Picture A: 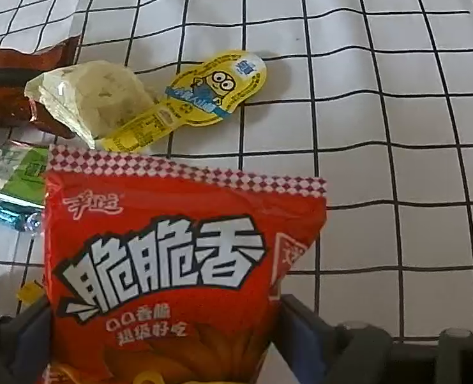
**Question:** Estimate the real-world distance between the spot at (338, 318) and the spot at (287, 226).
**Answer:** My estimate is 141 millimeters.

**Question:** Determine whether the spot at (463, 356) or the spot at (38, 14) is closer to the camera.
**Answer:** The closer one is the spot at (463, 356).

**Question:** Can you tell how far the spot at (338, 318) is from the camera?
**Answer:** The camera is 245 millimeters from the spot at (338, 318).

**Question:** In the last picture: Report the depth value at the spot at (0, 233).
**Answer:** Depth: 309 millimeters.

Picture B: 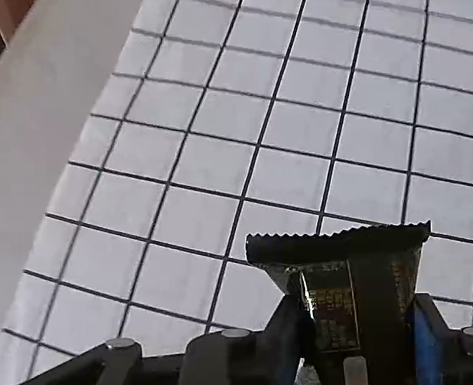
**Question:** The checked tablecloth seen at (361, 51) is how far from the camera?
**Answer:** It's roughly 359 millimeters from the lens.

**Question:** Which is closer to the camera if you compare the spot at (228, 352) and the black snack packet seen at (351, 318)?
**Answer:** The spot at (228, 352) is closer to the camera.

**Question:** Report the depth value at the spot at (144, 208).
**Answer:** About 316 millimeters from the camera.

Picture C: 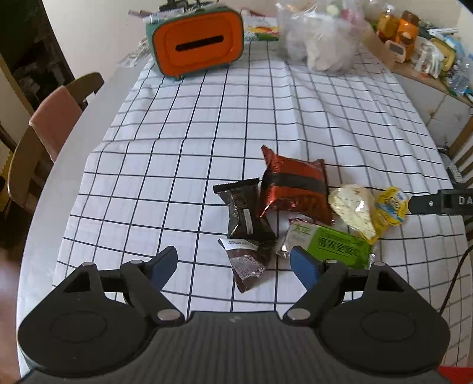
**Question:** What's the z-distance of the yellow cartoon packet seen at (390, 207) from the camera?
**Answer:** About 252 millimeters.

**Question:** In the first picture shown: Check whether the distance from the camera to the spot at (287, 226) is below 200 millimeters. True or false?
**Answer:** True.

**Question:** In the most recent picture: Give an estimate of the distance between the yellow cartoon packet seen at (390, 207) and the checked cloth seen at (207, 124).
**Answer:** I get 308 millimeters.

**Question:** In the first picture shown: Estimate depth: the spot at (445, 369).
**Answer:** Maybe 75 millimeters.

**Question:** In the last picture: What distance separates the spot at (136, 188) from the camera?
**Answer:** Around 295 millimeters.

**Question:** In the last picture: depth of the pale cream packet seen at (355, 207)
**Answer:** 214 millimeters from the camera.

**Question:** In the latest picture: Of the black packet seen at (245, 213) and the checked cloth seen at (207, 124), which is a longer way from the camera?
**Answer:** The checked cloth.

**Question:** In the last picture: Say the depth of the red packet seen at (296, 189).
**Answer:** About 231 millimeters from the camera.

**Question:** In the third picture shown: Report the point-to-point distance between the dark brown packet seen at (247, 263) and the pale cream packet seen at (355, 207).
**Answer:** Close to 130 millimeters.

